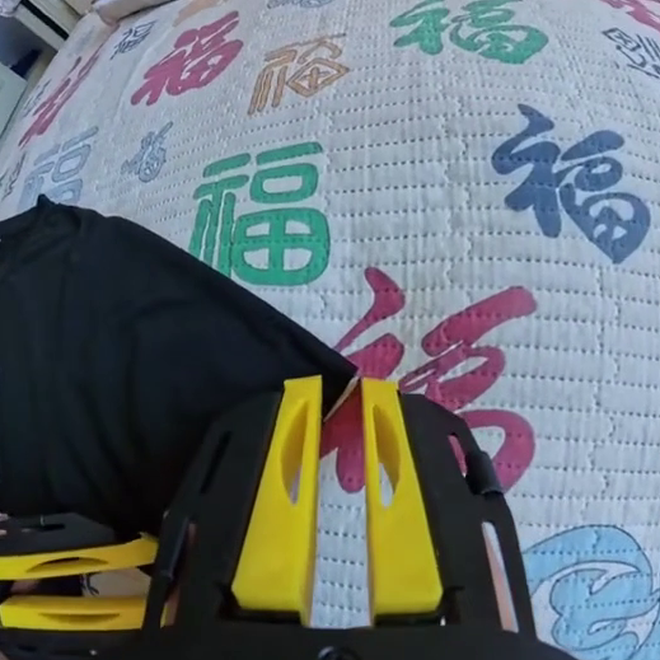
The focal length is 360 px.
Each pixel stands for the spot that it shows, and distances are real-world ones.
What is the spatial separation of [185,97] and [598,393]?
1.485 ft

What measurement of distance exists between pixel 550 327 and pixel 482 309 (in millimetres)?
41

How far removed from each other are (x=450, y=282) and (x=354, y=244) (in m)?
0.066

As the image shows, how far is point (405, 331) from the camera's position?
214mm

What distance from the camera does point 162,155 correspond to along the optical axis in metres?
0.315

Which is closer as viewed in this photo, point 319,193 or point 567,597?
point 567,597

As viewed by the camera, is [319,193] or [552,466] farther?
[319,193]

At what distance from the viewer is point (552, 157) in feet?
0.646

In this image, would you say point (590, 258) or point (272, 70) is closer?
point (590, 258)

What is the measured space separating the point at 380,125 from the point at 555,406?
217mm

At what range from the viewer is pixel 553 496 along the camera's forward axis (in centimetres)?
16.5

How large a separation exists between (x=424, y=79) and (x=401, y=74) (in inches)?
0.76

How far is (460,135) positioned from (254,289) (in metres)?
0.175

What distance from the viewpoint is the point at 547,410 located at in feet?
0.581

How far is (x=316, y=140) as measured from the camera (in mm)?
250

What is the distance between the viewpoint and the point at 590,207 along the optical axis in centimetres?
18.6

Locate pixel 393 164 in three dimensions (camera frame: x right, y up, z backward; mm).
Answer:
(41, 112, -229)

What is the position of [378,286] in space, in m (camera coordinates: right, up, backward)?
(0.030, 0.027, -0.223)

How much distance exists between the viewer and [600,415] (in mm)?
167

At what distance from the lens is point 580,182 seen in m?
0.190

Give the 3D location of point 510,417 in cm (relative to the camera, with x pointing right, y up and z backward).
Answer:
(10.3, -4.7, -18.3)
